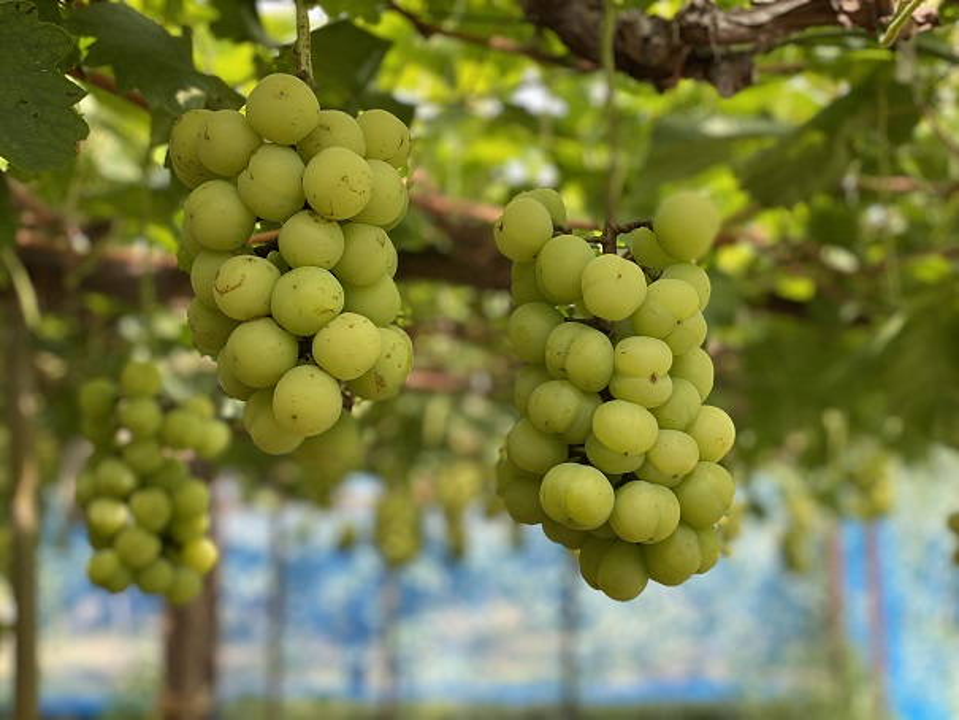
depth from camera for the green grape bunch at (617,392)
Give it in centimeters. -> roughly 69.6cm
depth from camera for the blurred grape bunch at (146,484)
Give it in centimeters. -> roughly 98.8cm
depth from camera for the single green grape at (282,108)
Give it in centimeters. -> roughly 67.7cm
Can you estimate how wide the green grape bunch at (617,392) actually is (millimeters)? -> roughly 82mm
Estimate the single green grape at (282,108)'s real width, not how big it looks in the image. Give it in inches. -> roughly 1.1in
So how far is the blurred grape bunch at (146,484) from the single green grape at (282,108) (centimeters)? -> roughly 37.4cm
